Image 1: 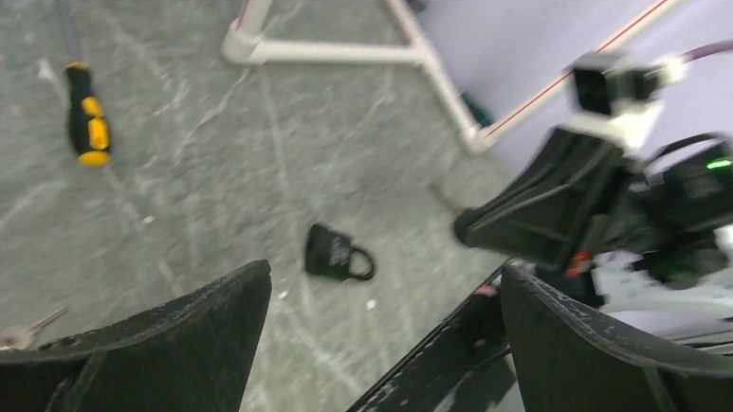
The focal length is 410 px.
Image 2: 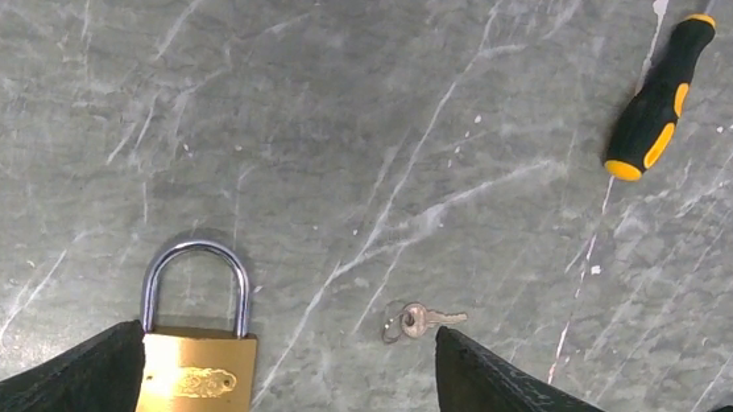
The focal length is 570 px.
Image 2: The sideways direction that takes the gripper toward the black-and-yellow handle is right.
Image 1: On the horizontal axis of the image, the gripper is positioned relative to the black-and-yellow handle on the right.
